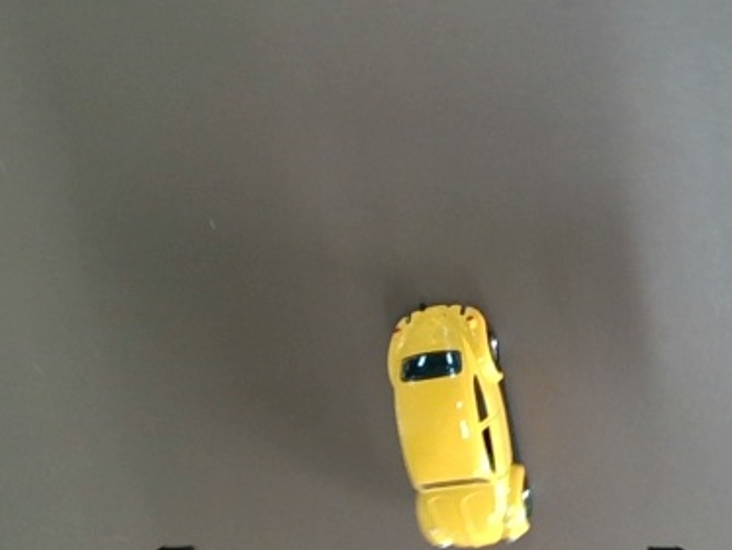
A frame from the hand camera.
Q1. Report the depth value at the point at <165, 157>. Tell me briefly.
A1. It's roughly 37 cm from the lens.

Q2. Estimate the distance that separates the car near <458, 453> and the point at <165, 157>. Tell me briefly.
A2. My estimate is 19 cm.

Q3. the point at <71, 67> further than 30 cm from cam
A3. yes

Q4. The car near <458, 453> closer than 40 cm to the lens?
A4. yes

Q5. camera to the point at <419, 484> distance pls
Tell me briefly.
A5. Estimated at 31 cm.

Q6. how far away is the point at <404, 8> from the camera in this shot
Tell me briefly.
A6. Around 32 cm.

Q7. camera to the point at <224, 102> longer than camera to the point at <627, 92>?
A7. yes

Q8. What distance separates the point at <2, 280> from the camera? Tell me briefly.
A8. That's 41 cm.

